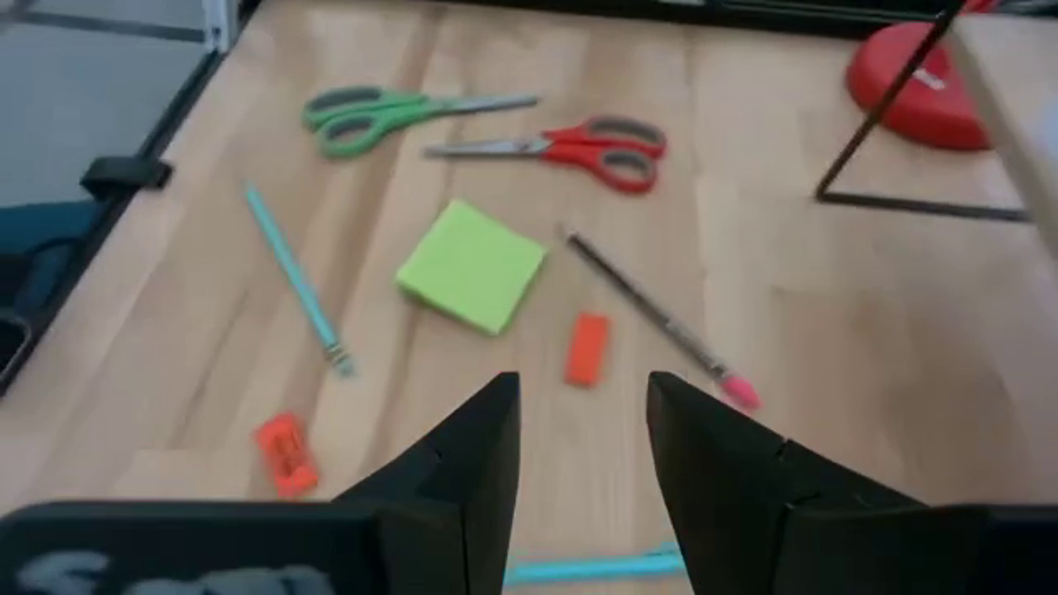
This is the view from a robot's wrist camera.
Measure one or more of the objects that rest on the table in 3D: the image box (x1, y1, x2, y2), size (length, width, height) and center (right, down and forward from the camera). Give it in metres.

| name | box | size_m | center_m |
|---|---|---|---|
| green sticky note pad | [397, 200, 546, 336] | [0.074, 0.073, 0.019] | [-0.037, -0.019, 0.358] |

